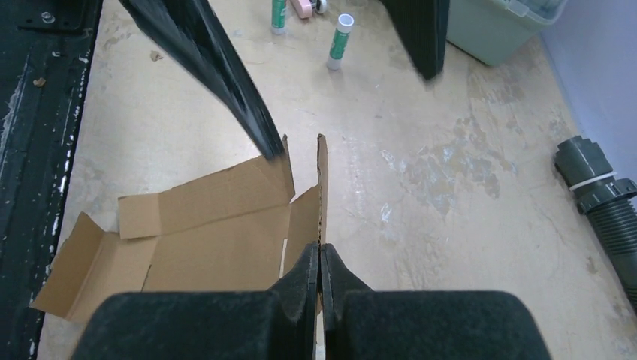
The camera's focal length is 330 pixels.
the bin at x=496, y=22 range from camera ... 17.7 in
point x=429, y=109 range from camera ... 18.7 in
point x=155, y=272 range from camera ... 12.9 in
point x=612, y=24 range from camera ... 19.4 in
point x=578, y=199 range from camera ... 17.5 in
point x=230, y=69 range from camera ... 3.9 in
